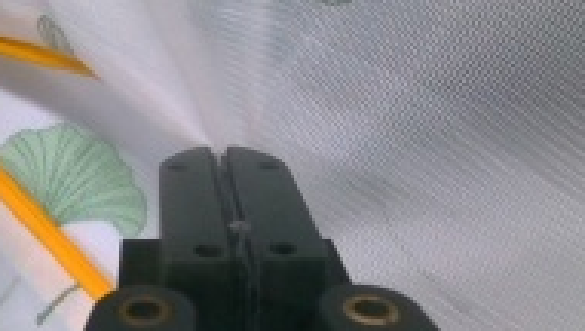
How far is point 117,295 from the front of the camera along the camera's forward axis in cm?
7.1

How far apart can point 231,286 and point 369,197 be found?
0.295 feet

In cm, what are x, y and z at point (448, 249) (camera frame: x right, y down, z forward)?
(3.4, 1.9, 15.8)

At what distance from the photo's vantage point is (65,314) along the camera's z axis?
0.161m

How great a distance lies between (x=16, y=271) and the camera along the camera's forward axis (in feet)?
0.552

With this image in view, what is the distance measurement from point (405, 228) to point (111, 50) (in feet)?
0.287

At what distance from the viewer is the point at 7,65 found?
0.198 m

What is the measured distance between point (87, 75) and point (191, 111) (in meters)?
0.038

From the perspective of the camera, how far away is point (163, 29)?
180 millimetres

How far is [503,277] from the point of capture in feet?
0.506

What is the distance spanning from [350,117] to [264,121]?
2.2 cm

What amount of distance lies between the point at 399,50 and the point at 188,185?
0.315ft

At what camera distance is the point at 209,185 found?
0.097m

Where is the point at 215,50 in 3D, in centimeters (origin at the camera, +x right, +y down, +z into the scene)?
(-2.1, -3.1, 17.9)

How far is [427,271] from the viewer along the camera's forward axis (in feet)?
0.513

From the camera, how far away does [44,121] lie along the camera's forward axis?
0.188 meters

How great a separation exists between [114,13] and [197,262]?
0.120 m

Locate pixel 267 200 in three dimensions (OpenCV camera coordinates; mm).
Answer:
(-4, 5, 93)
